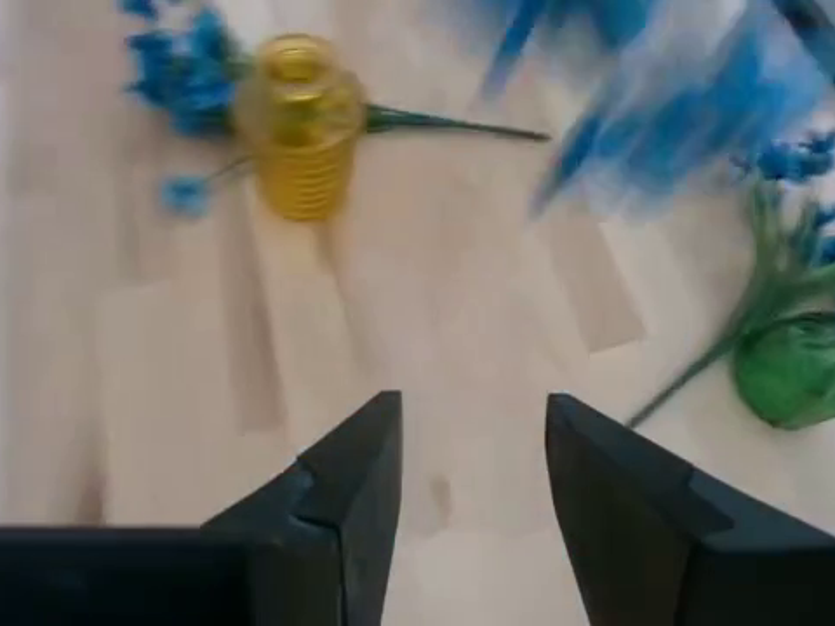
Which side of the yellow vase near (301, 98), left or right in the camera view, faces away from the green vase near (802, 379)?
left
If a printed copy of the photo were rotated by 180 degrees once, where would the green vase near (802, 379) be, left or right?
left
